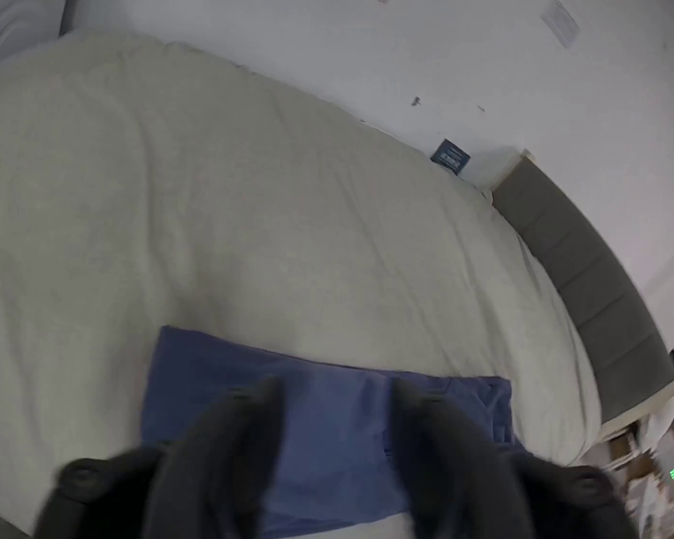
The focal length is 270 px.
> The spot at pixel (160, 211) is how far from the camera, in cm? Use a full sentence.
The distance from the camera to the spot at pixel (160, 211) is 25.6 centimeters.
> Give me the depth of the spot at pixel (229, 245). Give it in cm. Use a full sentence.
Relative to the camera, the spot at pixel (229, 245) sits at a depth of 28.4 centimeters.
> depth from camera for the spot at pixel (476, 234)
Give it in cm. Use a full sentence.
Along the camera's viewing axis, the spot at pixel (476, 234) is 71.5 centimeters out.
> the camera and the spot at pixel (122, 407) less than 32 centimeters apart? (Y/N)
Y.
> Depth difference? the spot at pixel (223, 78) vs. the spot at pixel (126, 425). Give it in cm. Use a full sentence.
In this image, the spot at pixel (223, 78) is behind the spot at pixel (126, 425) by roughly 44.1 centimeters.
> Give me the depth of the spot at pixel (348, 283). Give it in cm. Use a full sentence.
The range from the camera to the spot at pixel (348, 283) is 34.7 centimeters.
